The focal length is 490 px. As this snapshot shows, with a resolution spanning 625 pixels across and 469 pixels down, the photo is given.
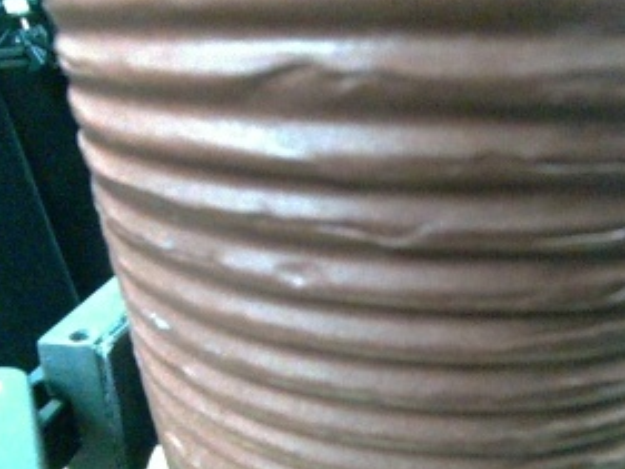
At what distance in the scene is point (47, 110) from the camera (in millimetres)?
1245

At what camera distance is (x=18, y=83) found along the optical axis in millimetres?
1186

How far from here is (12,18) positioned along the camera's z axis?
1.157 metres

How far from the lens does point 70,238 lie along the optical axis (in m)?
1.321

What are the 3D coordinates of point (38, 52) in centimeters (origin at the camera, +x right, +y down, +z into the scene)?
(-61.8, -41.6, 117.3)

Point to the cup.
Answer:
[430,238]

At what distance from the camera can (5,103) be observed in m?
1.166

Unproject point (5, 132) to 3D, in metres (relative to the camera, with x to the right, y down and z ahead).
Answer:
(-0.686, -0.231, 1.168)

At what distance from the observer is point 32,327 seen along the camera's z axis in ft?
4.075

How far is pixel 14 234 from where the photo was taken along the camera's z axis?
119.9 cm

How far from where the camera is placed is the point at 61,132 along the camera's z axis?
127.9 cm
